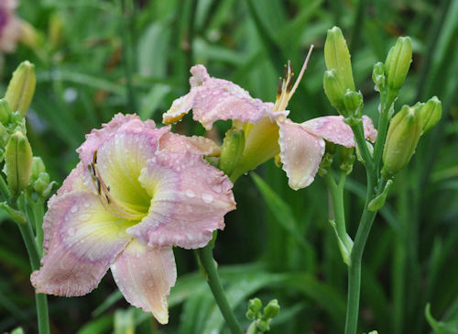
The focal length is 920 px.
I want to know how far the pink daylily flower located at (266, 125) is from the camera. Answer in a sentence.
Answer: Judging by eye, the pink daylily flower located at (266, 125) is 563 mm from the camera.
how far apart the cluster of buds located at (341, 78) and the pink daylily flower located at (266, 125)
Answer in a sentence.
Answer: From the cluster of buds located at (341, 78) to the pink daylily flower located at (266, 125) it is 53 mm.
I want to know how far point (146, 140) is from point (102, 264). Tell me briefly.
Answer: As the crow flies, point (146, 140) to point (102, 264) is 80 mm.
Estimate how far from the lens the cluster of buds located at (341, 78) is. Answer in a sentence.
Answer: The cluster of buds located at (341, 78) appears at a camera distance of 556 mm.
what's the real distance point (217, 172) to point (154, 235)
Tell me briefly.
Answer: The straight-line distance between point (217, 172) and point (154, 235) is 51 mm.
